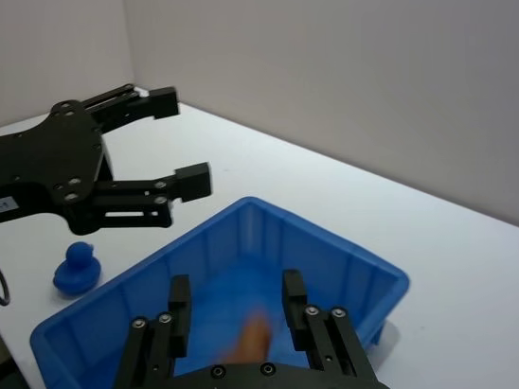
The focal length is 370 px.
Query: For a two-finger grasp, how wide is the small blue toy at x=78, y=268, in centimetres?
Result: Probably around 4.1 cm.
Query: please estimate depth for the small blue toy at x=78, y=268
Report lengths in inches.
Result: Estimated at 15.1 in.
